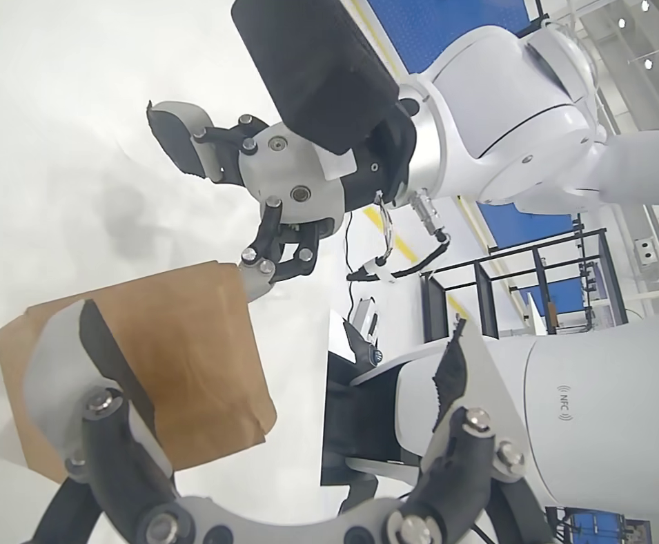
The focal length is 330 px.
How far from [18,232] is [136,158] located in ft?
0.371

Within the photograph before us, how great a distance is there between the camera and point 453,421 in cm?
8.3

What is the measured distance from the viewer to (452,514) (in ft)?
0.198

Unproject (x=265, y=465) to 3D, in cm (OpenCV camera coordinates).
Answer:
(-6.1, 18.7, 29.6)

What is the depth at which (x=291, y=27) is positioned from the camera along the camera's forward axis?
0.114 metres

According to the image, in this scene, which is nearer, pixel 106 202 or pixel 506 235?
pixel 106 202

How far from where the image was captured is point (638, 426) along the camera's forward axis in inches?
12.57

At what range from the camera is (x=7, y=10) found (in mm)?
203

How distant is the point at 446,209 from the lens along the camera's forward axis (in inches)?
140.42

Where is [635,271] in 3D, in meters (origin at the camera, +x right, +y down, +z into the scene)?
(4.130, -0.011, 4.665)

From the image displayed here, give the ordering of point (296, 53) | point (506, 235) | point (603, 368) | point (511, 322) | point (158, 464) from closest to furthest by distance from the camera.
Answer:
point (158, 464) < point (296, 53) < point (603, 368) < point (511, 322) < point (506, 235)

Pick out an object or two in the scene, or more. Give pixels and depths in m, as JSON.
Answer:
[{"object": "brown carton", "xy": [196, 360], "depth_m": 0.142}]

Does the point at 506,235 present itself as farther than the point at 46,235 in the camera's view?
Yes

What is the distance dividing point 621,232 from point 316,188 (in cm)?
596.9

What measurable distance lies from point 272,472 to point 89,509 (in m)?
0.273

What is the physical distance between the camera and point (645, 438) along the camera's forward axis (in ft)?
1.029

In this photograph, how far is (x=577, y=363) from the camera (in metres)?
0.383

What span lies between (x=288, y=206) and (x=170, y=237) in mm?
133
